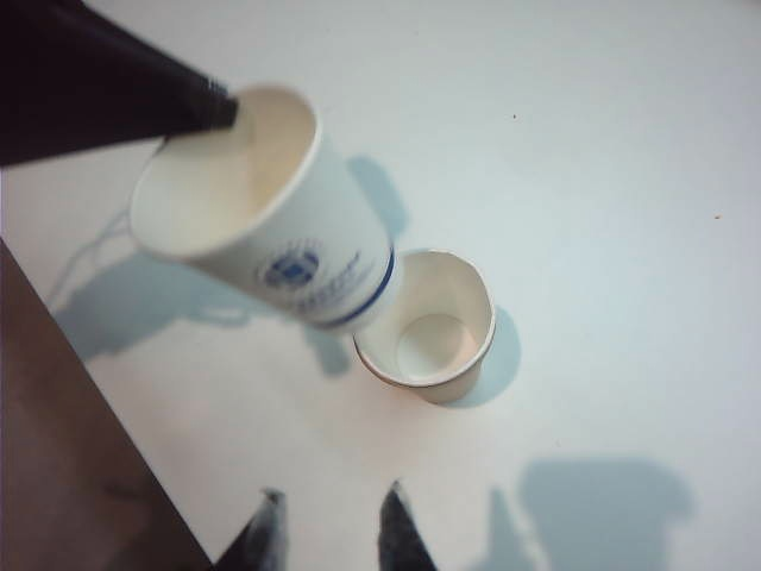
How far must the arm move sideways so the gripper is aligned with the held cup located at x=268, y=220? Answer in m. 0.027 metres left.
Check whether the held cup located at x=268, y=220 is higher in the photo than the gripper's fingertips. Yes.
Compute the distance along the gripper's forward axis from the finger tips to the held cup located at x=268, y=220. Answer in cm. 8.1 centimetres.
